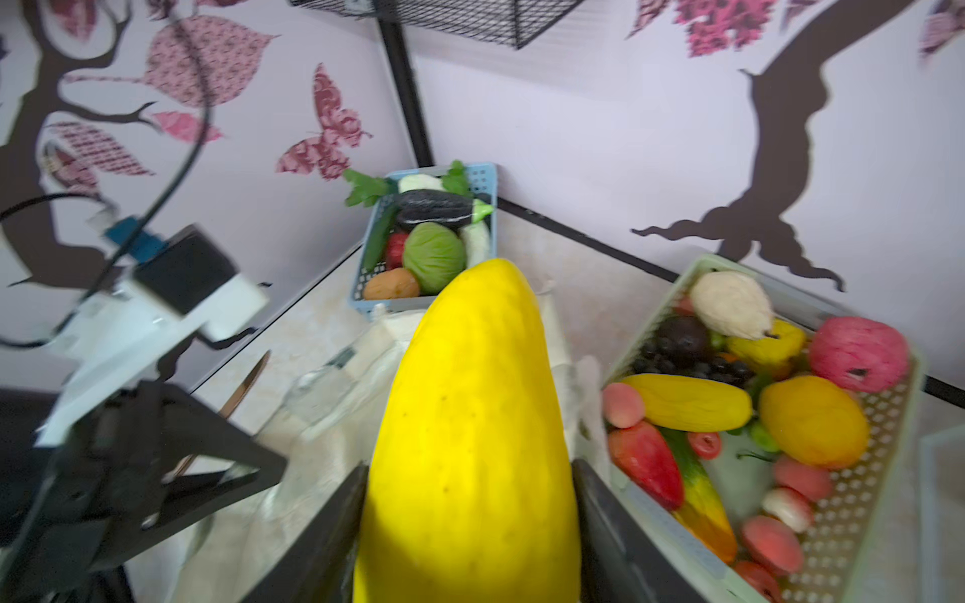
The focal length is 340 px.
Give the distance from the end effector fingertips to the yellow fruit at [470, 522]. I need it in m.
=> 0.027
